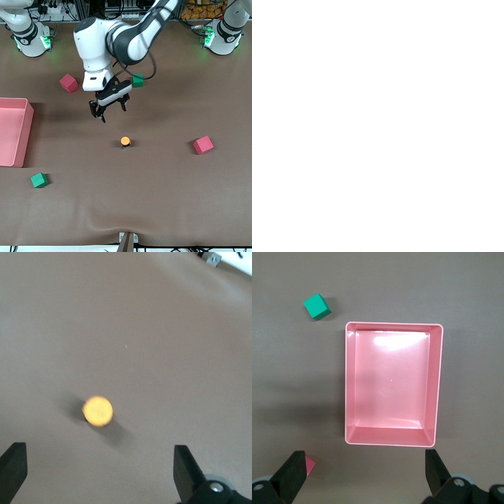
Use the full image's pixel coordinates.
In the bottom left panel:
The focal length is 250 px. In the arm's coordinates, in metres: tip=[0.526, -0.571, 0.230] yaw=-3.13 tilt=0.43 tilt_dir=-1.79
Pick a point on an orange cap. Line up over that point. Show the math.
Orange cap: pixel (98, 410)
Going straight down, the gripper lands at: (94, 453)
Gap right in the picture ≈ 0.004 m
Gap up in the picture ≈ 0.056 m
Picture right, in the arm's axes = (cos(yaw), sin(yaw)) = (cos(-3.13), sin(-3.13)) = (-1.000, -0.012)
Picture up, in the arm's axes = (-sin(yaw), cos(yaw)) = (0.012, -1.000)
Move = gap right × picture right + gap up × picture up = 0.004 × (-1.000, -0.012) + 0.056 × (0.012, -1.000) = (-0.003, -0.056) m
Target = tip + move = (0.526, -0.571) + (-0.003, -0.056) = (0.523, -0.627) m
Distance to move = √((-0.003)² + (-0.056)²) = 0.056 m
Lined up to begin with (within 0.02 m)? 0.056 ≥ 0.02, so no
